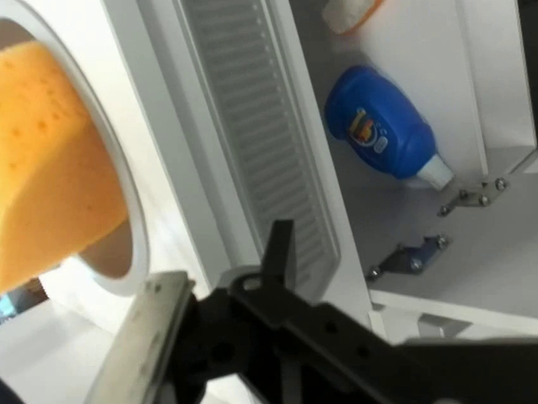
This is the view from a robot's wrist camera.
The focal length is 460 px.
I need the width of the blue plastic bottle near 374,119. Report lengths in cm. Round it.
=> 6
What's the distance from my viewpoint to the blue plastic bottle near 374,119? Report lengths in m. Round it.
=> 0.38
